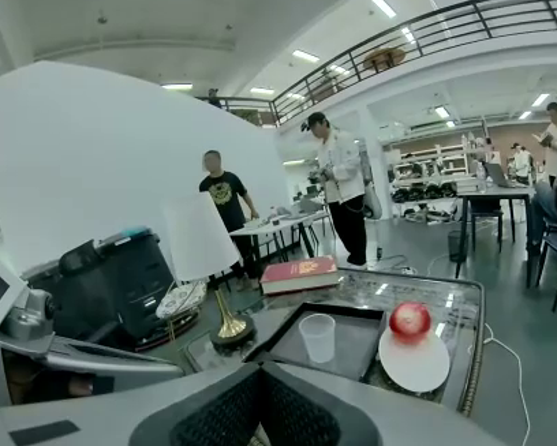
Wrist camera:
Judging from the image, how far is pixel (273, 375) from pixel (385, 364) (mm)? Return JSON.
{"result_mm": 334}
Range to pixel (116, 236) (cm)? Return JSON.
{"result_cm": 139.0}
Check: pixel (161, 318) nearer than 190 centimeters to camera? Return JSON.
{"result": true}
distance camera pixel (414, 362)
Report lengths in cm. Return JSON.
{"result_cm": 27.9}
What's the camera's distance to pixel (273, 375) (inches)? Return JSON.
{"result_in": 3.0}
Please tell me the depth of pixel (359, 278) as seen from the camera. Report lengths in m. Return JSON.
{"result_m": 0.673}
